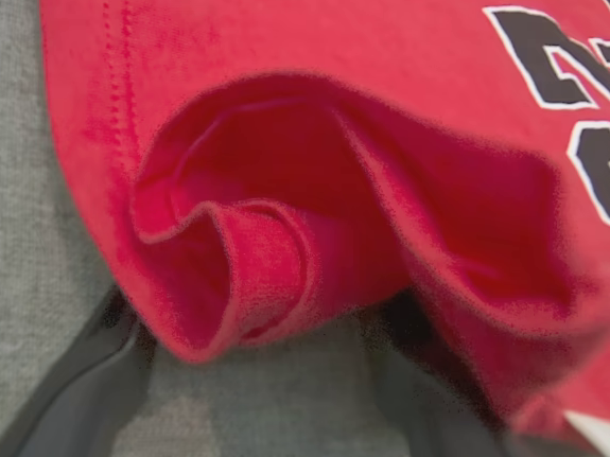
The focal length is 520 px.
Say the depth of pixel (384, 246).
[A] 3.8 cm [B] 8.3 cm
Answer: B
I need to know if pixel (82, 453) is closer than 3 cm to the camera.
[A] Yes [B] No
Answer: B
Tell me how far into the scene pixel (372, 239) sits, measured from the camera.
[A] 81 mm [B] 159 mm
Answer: A
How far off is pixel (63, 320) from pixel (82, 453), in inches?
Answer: 0.9 in.
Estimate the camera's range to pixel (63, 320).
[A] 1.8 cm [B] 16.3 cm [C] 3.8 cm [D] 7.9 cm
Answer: D
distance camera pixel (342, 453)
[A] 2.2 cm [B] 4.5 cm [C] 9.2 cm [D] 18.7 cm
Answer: C
